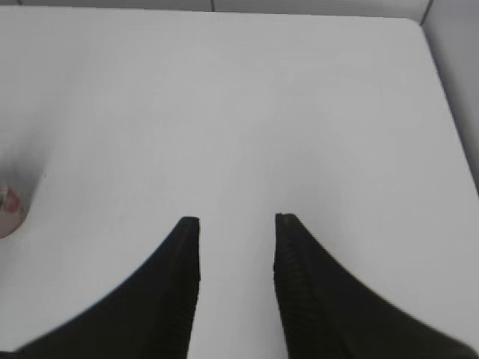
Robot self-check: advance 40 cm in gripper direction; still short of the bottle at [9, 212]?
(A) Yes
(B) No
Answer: B
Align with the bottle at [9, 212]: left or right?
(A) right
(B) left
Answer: B
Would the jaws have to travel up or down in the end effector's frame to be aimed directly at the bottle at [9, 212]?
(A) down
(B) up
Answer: A
